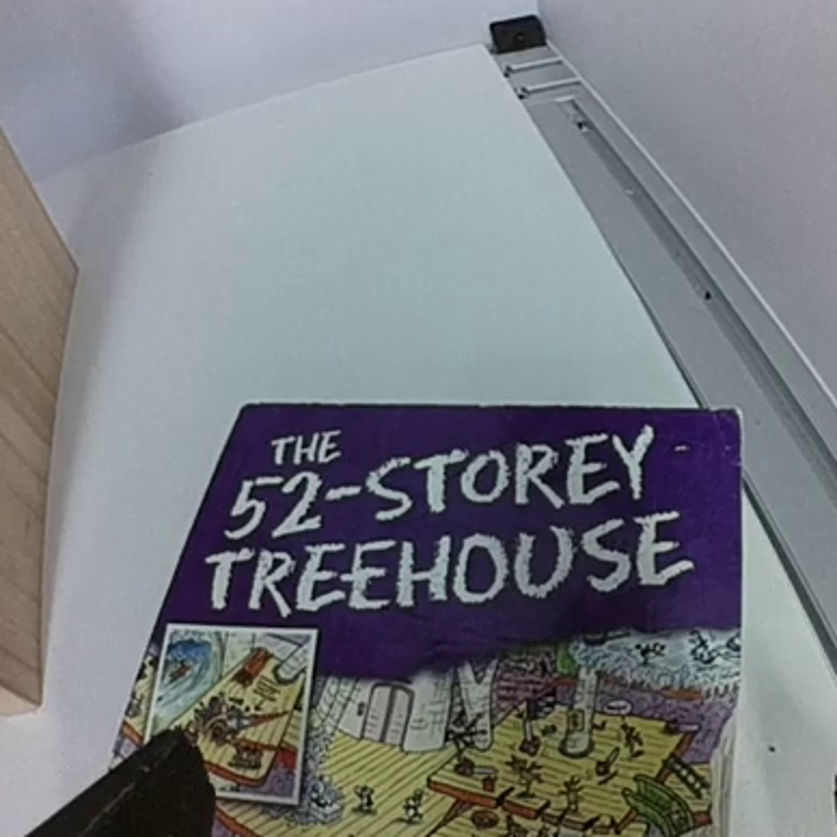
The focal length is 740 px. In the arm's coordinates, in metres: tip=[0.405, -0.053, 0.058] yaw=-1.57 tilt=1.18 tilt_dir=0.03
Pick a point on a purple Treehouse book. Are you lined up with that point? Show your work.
Purple Treehouse book: pixel (482, 622)
Spot straight below the gripper: (541, 822)
Gap right in the image ≈ -0.011 m
Gap up in the image ≈ 0.042 m
Image right, in the arm's axes = (cos(yaw), sin(yaw)) = (cos(-1.57), sin(-1.57)) = (0.001, -1.000)
Image up, in the arm's axes = (-sin(yaw), cos(yaw)) = (1.000, 0.001)
Move = gap right * image right + gap up * image up = -0.011 * (0.001, -1.000) + 0.042 * (1.000, 0.001) = (0.042, 0.011) m
Goal = tip + move = (0.405, -0.053) + (0.042, 0.011) = (0.447, -0.042) m
Distance to move = sqrt(0.042^2 + 0.011^2) = 0.043 m
Lined up (within 0.02 m)? 0.043 >= 0.02, so no
